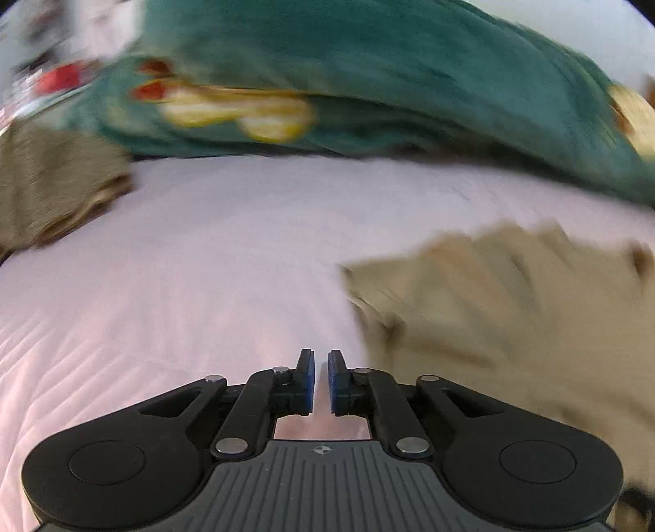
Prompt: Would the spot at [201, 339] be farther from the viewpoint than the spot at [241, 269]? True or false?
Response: false

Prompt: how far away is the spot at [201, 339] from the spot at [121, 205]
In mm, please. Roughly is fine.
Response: 262

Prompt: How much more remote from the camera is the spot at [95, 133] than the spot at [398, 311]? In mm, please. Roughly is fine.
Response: 170

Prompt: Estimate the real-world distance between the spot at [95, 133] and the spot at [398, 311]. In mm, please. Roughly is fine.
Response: 551

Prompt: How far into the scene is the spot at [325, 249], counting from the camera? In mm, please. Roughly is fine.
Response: 278

